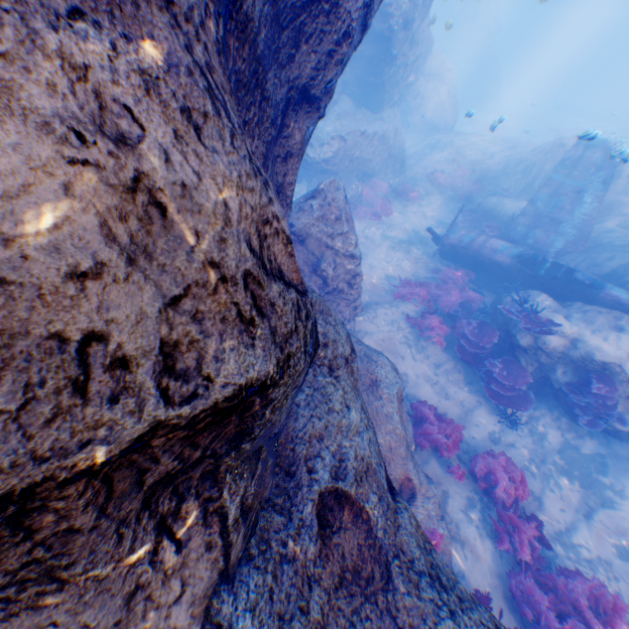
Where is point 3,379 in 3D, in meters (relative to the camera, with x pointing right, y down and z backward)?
(-1.11, 0.23, -1.14)

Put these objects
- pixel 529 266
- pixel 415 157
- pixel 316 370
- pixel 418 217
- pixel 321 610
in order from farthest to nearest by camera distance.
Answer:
pixel 415 157
pixel 418 217
pixel 529 266
pixel 316 370
pixel 321 610

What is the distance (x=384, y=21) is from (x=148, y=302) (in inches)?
696

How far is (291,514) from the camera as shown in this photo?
8.52ft

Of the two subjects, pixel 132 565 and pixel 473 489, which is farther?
pixel 473 489

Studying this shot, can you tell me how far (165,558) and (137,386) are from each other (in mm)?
1240

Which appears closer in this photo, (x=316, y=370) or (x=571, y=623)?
(x=316, y=370)

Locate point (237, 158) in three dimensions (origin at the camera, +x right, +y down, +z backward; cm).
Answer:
(-44, -90, -183)

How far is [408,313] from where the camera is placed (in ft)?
37.4

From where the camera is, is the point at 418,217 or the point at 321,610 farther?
the point at 418,217

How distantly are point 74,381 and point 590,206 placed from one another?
53.9 feet

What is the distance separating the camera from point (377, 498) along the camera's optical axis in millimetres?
3077

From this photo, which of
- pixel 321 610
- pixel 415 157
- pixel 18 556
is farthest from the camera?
pixel 415 157

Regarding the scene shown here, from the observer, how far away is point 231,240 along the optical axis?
1.66 m

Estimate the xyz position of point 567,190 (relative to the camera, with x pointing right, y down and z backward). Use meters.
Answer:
(10.14, -4.93, -12.68)

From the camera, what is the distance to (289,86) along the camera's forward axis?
4.25m

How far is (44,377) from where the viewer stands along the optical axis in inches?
47.2

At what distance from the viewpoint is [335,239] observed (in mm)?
8412

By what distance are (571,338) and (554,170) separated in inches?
335

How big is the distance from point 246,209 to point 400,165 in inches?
801

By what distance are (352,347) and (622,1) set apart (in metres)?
73.2

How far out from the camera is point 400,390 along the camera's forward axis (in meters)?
6.56

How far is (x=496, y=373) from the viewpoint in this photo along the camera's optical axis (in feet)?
29.9
